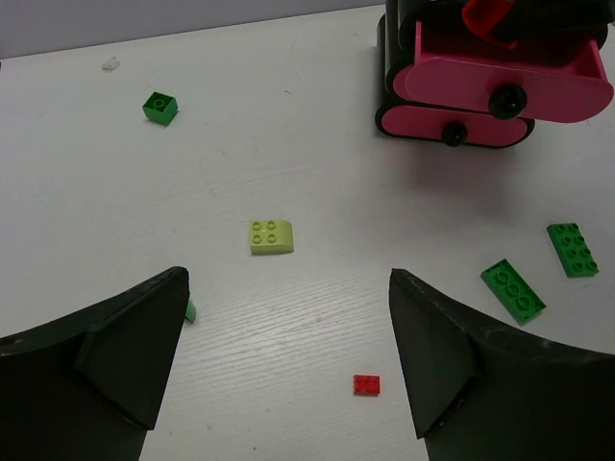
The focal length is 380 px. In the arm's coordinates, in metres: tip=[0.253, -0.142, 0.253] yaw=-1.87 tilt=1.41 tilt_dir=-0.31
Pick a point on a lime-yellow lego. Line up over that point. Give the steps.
Lime-yellow lego: pixel (272, 235)
Where the gripper would land: (279, 379)
Error right in the image ≈ -0.013 m
Error up in the image ≈ 0.144 m
Image right, in the arm's axes = (cos(yaw), sin(yaw)) = (cos(-1.87), sin(-1.87)) = (-0.295, -0.956)
Image up, in the arm's axes = (-sin(yaw), cos(yaw)) = (0.956, -0.295)
Move = error right × image right + error up × image up = -0.013 × (-0.295, -0.956) + 0.144 × (0.956, -0.295) = (0.141, -0.030) m
Target = tip + move = (0.253, -0.142) + (0.141, -0.030) = (0.394, -0.172) m
Length of the move = √(0.141² + (-0.030)²) = 0.144 m
Lined up already (within 0.02 m)? 0.144 ≥ 0.02, so no
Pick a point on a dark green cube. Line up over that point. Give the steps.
Dark green cube: pixel (161, 108)
Where the gripper would land: (279, 379)
Error right in the image ≈ -0.165 m
Error up in the image ≈ 0.329 m
Image right, in the arm's axes = (cos(yaw), sin(yaw)) = (cos(-1.87), sin(-1.87)) = (-0.295, -0.956)
Image up, in the arm's axes = (-sin(yaw), cos(yaw)) = (0.956, -0.295)
Move = error right × image right + error up × image up = -0.165 × (-0.295, -0.956) + 0.329 × (0.956, -0.295) = (0.363, 0.061) m
Target = tip + move = (0.253, -0.142) + (0.363, 0.061) = (0.616, -0.081) m
Length of the move = √(0.363² + 0.061²) = 0.368 m
Lined up already (within 0.02 m)? 0.368 ≥ 0.02, so no
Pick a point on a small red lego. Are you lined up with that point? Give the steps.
Small red lego: pixel (366, 384)
Where the gripper would land: (279, 379)
Error right in the image ≈ 0.082 m
Error up in the image ≈ -0.005 m
Image right, in the arm's axes = (cos(yaw), sin(yaw)) = (cos(-1.87), sin(-1.87)) = (-0.295, -0.956)
Image up, in the arm's axes = (-sin(yaw), cos(yaw)) = (0.956, -0.295)
Move = error right × image right + error up × image up = 0.082 × (-0.295, -0.956) + (-0.005) × (0.956, -0.295) = (-0.029, -0.077) m
Target = tip + move = (0.253, -0.142) + (-0.029, -0.077) = (0.224, -0.219) m
Length of the move = √((-0.029)² + (-0.077)²) = 0.082 m
Lined up (within 0.02 m)? 0.082 ≥ 0.02, so no
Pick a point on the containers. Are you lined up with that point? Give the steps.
Containers: pixel (501, 86)
Where the gripper would land: (279, 379)
Error right in the image ≈ 0.187 m
Error up in the image ≈ 0.221 m
Image right, in the arm's axes = (cos(yaw), sin(yaw)) = (cos(-1.87), sin(-1.87)) = (-0.295, -0.956)
Image up, in the arm's axes = (-sin(yaw), cos(yaw)) = (0.956, -0.295)
Move = error right × image right + error up × image up = 0.187 × (-0.295, -0.956) + 0.221 × (0.956, -0.295) = (0.156, -0.244) m
Target = tip + move = (0.253, -0.142) + (0.156, -0.244) = (0.409, -0.386) m
Length of the move = √(0.156² + (-0.244)²) = 0.290 m
Lined up (within 0.02 m)? 0.290 ≥ 0.02, so no
